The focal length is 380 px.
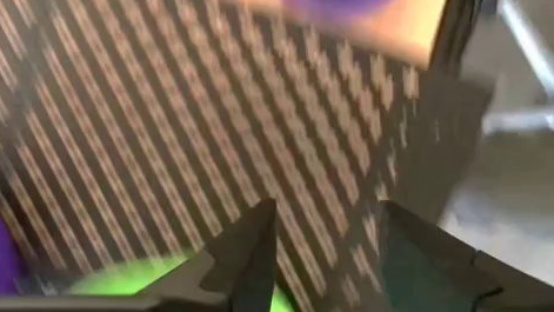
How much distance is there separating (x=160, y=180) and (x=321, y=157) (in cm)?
8.1

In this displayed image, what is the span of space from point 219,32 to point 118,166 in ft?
0.275

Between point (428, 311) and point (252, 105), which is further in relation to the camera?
point (252, 105)

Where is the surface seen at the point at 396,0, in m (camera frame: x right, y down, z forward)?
(0.100, -0.129, 0.311)

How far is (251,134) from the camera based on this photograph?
0.620 feet

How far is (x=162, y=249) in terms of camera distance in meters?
0.195

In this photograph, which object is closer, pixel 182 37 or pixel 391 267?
pixel 391 267

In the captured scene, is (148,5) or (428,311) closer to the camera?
(428,311)

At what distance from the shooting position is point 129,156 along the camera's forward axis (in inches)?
7.66

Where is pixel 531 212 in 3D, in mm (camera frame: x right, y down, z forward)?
(320, 71, 460)

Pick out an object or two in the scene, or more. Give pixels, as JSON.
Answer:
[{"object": "green bowl", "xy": [137, 285]}]

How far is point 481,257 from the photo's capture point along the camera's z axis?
0.233 ft

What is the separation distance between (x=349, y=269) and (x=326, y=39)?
11.4cm

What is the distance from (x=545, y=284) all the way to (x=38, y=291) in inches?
8.86

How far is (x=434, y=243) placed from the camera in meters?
0.077

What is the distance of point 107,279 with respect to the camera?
0.650ft

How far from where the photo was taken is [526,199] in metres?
0.458

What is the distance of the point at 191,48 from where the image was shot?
0.190m
